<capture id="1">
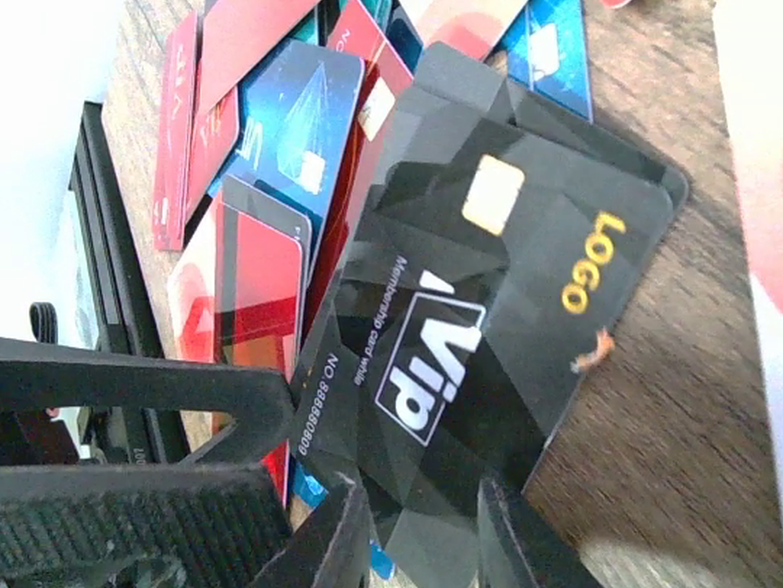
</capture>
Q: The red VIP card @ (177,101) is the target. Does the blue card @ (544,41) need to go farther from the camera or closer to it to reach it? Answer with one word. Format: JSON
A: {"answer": "farther"}
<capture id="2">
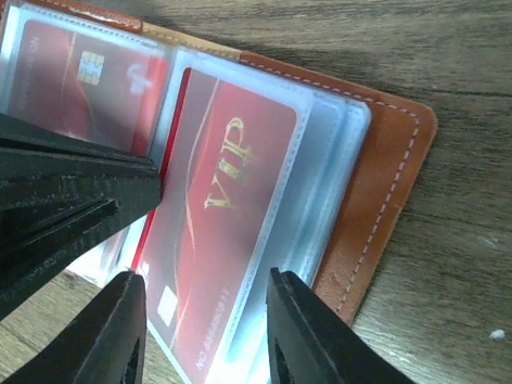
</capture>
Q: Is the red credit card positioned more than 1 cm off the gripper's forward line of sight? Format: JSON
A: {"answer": true}
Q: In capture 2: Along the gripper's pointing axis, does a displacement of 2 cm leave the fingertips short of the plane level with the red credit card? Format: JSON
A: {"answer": true}
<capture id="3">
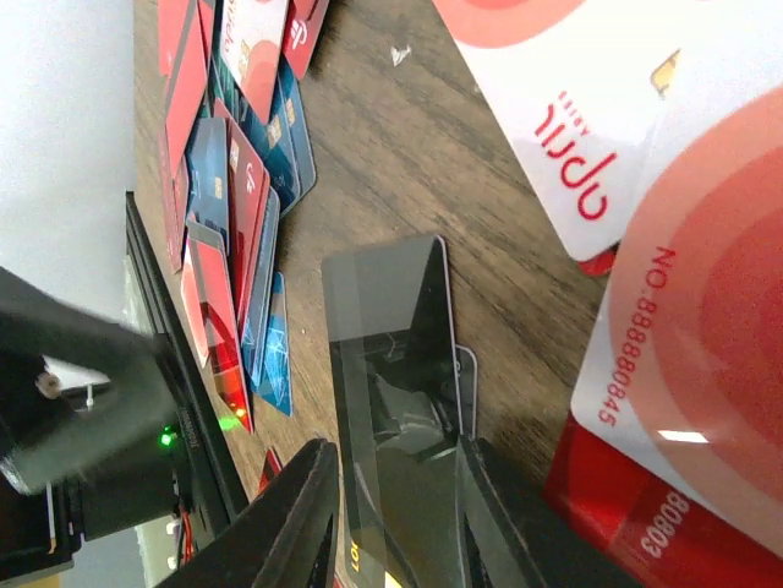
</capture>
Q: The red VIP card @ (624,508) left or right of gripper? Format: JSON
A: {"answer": "right"}
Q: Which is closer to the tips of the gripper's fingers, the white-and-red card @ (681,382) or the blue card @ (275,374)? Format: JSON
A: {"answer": "white-and-red card"}
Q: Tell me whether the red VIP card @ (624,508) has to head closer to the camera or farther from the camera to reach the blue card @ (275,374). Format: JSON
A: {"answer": "farther"}
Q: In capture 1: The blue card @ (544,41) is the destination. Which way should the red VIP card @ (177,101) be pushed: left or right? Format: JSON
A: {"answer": "right"}
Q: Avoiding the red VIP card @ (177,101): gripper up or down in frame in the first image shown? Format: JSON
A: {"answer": "down"}
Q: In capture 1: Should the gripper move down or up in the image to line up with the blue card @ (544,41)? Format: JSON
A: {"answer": "up"}
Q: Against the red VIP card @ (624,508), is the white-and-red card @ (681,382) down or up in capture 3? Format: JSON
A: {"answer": "up"}
